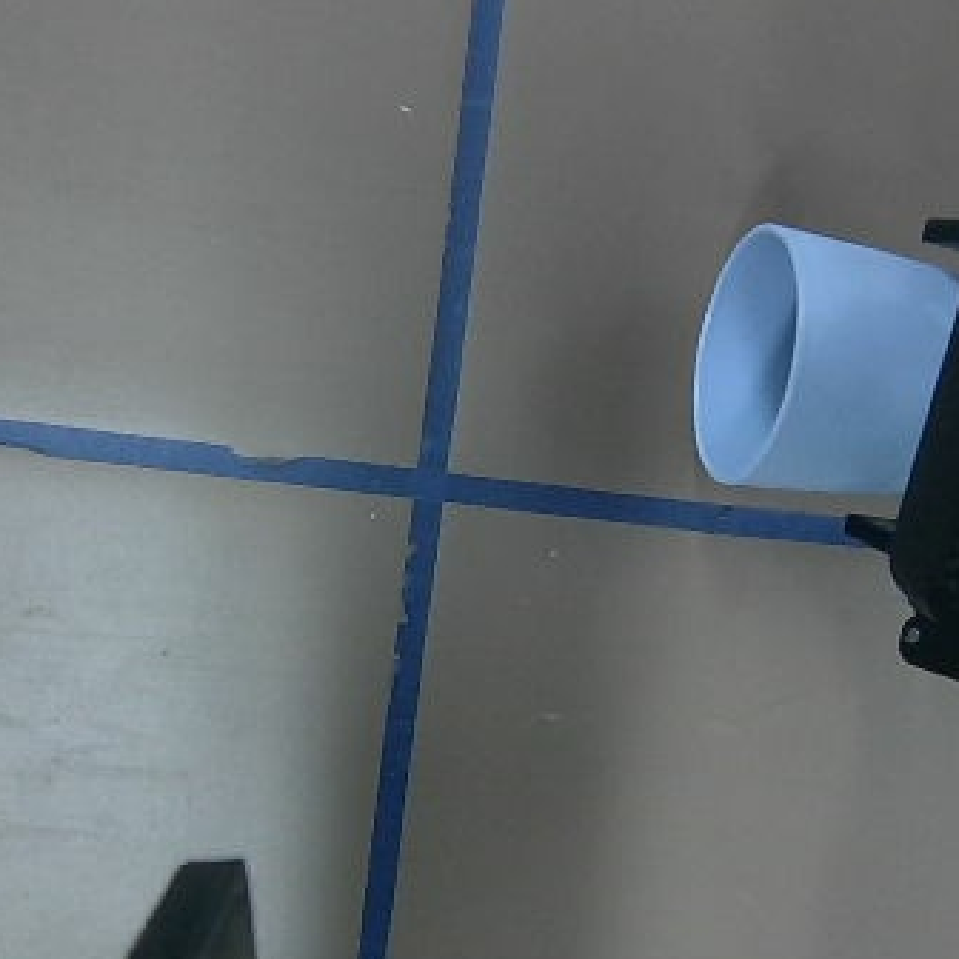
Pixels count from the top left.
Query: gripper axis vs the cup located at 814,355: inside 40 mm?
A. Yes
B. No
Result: B.
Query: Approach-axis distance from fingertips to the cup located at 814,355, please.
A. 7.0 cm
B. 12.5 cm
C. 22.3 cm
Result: C.
